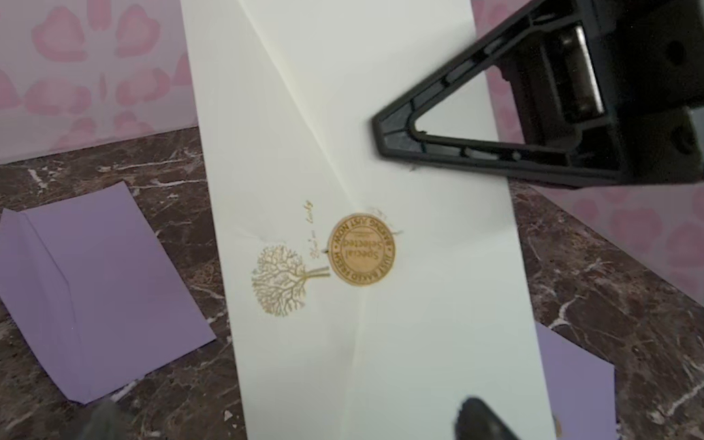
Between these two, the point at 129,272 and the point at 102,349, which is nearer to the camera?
the point at 102,349

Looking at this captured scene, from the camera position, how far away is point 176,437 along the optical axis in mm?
336

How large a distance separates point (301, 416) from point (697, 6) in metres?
0.17

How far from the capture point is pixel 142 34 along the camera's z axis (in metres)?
0.53

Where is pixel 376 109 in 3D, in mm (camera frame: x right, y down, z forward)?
(8, -39, 171)

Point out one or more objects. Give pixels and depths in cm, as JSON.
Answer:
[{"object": "gold seal", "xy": [361, 249], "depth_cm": 17.3}]

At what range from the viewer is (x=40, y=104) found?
1.607ft

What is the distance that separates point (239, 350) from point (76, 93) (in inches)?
19.35

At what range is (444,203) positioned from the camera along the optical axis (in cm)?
17.6

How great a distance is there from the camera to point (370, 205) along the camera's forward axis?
0.566 ft

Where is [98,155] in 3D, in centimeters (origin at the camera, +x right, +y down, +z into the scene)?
(-31.4, -7.4, 52.1)

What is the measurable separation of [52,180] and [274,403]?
1.445ft

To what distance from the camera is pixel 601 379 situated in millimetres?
498

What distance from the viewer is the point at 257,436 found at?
0.567ft

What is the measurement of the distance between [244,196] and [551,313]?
1.531 ft

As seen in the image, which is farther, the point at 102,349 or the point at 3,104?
the point at 3,104

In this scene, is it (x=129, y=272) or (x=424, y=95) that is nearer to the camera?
(x=424, y=95)

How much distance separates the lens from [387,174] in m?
0.17
